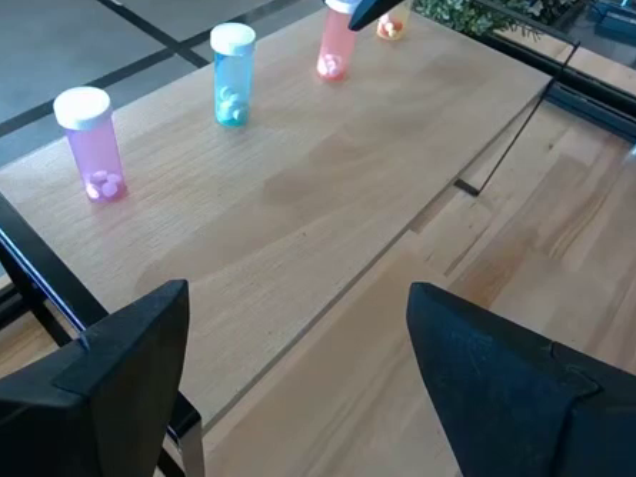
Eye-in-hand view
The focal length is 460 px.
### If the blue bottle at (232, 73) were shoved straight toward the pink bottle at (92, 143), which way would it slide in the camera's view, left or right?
left

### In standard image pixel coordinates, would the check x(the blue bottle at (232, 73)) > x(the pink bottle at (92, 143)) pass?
yes

